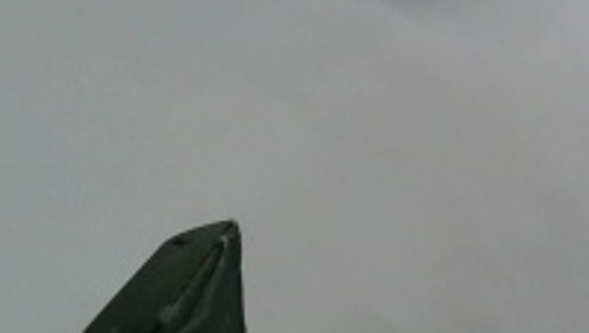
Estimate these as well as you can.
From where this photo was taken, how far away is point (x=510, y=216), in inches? 6.6 in
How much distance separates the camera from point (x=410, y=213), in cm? 17.2 cm
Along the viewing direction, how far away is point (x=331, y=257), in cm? 16.7 cm
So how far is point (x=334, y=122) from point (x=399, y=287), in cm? 5.6 cm
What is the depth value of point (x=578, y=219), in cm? 16.6 cm
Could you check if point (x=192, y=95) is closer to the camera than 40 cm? yes
